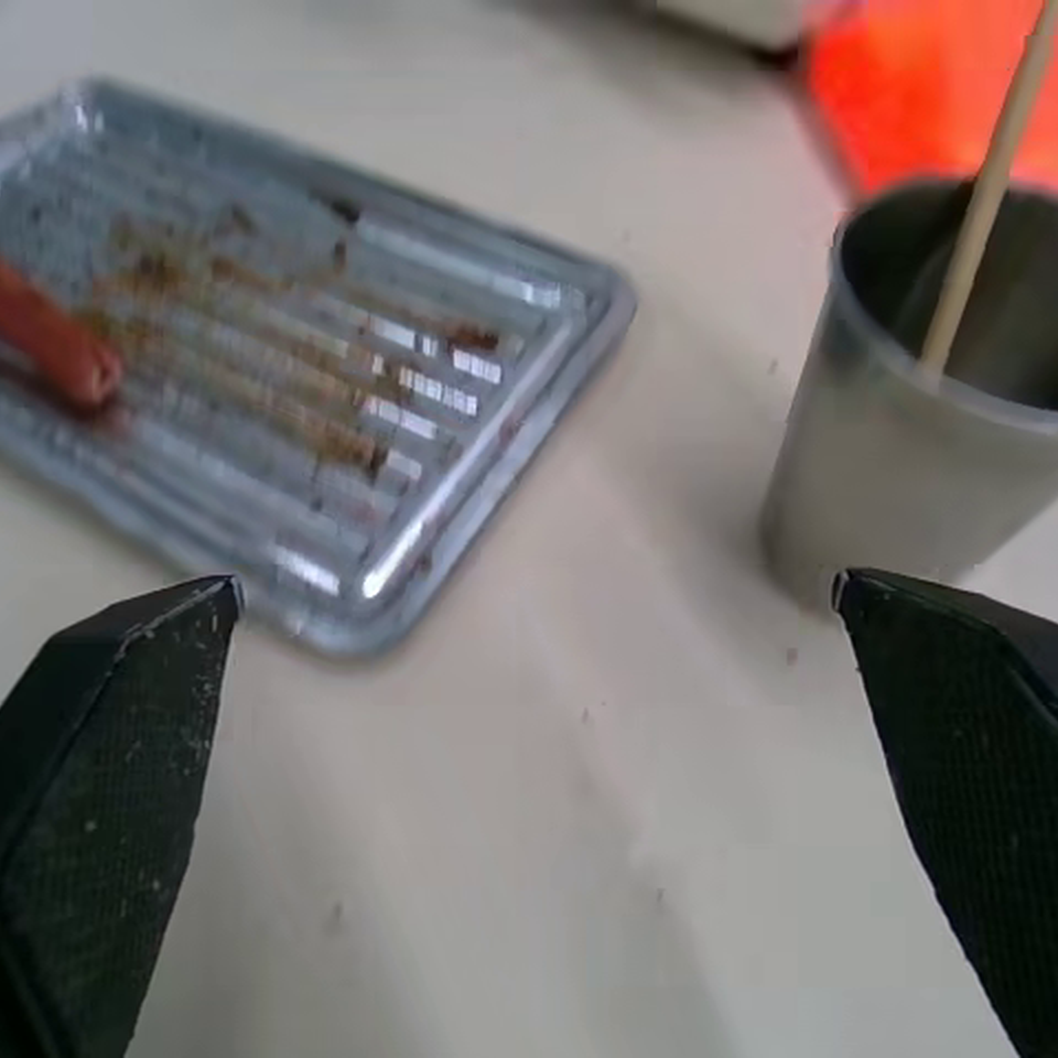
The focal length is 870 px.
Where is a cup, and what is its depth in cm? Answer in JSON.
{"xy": [981, 400], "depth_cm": 13.5}
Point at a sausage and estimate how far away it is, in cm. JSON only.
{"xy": [5, 307], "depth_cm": 23.3}
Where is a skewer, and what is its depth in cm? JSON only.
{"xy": [986, 175], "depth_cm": 15.4}
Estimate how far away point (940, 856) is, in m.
0.081
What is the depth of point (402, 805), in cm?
17.9
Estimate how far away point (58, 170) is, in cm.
28.7
